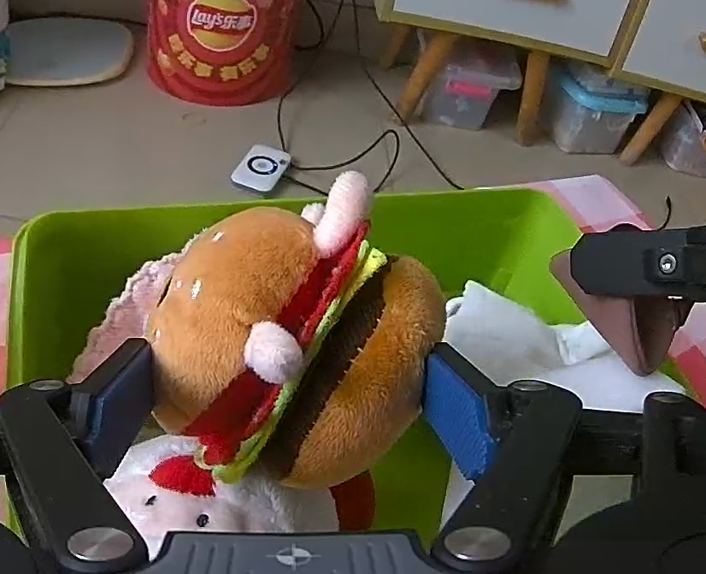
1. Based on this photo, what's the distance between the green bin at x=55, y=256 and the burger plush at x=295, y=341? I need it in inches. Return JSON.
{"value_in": 5.7}
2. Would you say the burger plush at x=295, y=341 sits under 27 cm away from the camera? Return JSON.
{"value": true}
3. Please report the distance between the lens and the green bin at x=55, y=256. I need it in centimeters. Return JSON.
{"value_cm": 23.2}
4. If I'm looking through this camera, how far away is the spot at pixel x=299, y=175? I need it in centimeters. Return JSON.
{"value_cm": 90.5}
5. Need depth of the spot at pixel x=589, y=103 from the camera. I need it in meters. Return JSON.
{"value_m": 1.024}
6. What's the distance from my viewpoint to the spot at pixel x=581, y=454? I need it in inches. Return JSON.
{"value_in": 3.8}
